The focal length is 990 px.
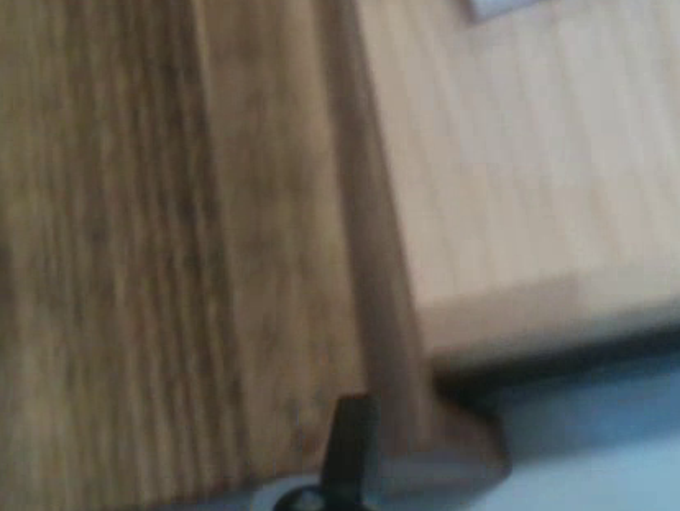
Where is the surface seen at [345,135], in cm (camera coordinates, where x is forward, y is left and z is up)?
(28.8, -0.2, 3.5)

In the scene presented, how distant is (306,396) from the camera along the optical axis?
0.875 feet

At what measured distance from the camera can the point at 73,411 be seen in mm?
283

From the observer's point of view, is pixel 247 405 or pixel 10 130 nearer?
pixel 247 405

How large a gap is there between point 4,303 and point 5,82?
7.3 centimetres

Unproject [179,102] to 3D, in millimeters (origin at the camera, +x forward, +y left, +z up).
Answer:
(305, 48, 46)

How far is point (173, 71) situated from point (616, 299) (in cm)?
15.0

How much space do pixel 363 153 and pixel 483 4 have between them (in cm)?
14.0

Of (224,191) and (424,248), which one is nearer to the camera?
(224,191)

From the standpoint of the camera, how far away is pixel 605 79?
0.384 metres

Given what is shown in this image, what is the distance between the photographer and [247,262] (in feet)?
0.927

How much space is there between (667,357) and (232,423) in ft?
0.548

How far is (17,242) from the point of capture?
0.305 m

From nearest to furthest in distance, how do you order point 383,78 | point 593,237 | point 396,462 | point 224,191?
point 396,462 → point 224,191 → point 593,237 → point 383,78

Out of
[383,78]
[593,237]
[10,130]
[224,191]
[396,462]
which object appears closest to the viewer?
[396,462]

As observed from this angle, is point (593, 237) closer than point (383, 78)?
Yes

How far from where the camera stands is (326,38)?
299 mm

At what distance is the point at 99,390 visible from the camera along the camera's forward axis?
0.283 m

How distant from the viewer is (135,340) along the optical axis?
0.932 ft

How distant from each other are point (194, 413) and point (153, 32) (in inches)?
4.80

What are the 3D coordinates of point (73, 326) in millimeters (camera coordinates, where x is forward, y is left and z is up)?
(291, 76, -20)

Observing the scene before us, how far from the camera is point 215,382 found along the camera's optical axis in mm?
274

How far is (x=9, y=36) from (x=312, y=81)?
0.106m
